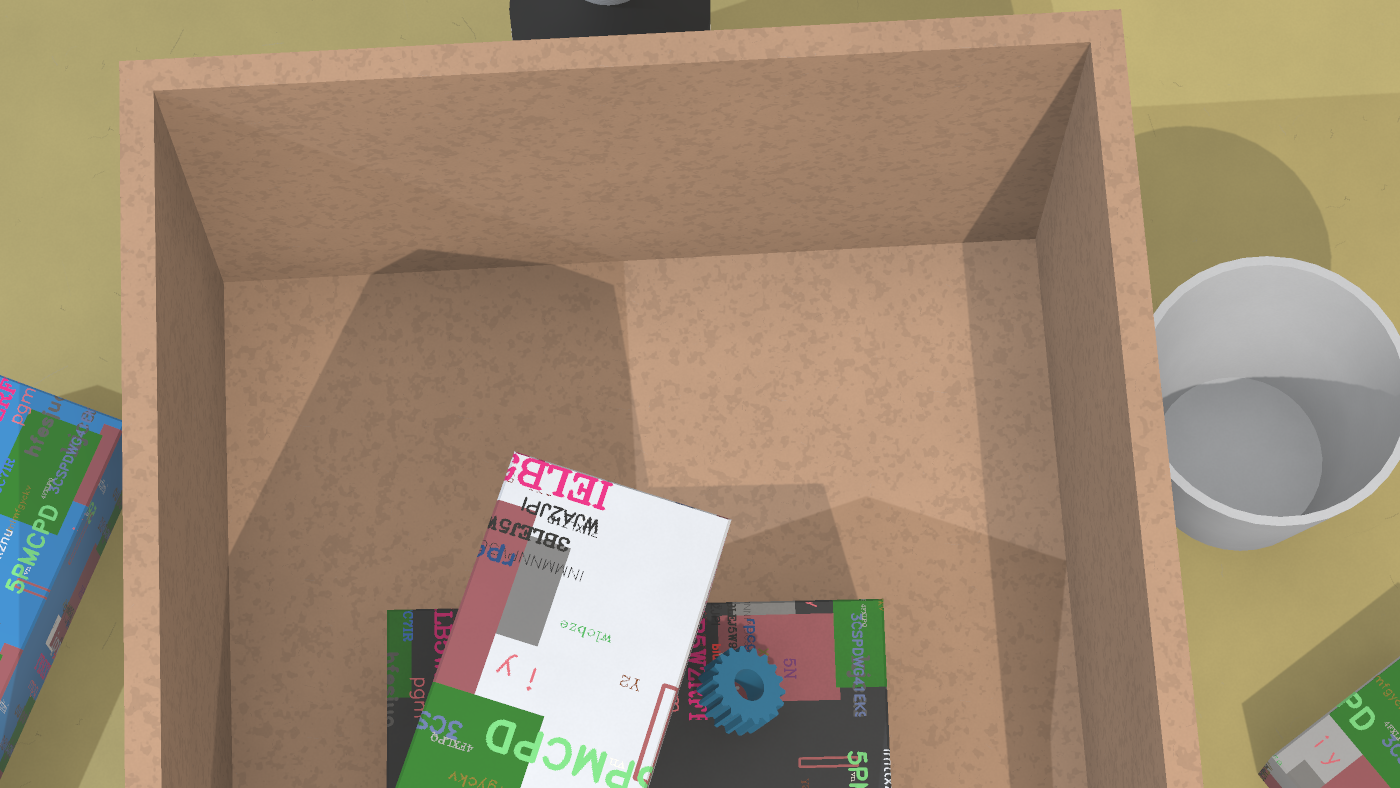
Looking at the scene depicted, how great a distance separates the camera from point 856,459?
1166 mm

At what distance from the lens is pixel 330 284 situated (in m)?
1.185

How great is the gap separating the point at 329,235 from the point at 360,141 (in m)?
0.082

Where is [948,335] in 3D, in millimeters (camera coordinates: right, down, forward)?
(85, -20, 1180)

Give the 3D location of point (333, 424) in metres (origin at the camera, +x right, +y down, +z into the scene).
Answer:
(-0.124, 0.010, 1.169)

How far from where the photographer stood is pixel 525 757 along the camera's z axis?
98.6cm

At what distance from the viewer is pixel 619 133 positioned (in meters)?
1.079

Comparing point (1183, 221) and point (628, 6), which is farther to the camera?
point (1183, 221)

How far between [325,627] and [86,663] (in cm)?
8.0

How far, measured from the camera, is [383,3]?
122.1cm

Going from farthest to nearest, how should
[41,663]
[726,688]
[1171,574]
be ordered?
[41,663], [726,688], [1171,574]

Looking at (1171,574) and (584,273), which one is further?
(584,273)

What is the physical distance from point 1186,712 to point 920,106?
21.7 centimetres

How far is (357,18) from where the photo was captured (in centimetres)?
121.9

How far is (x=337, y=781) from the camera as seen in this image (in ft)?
3.711

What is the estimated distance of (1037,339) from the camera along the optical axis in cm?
118.0

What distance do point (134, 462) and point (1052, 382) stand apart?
1.092ft
